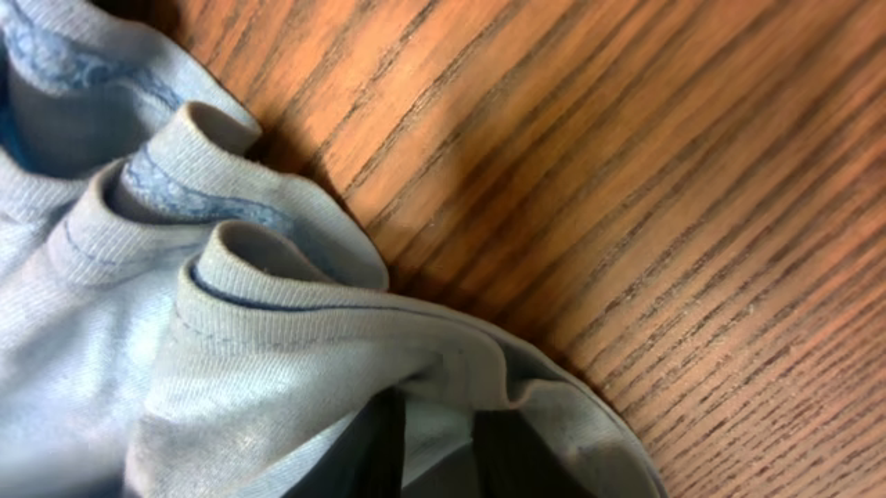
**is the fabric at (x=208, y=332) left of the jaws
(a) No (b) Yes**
b

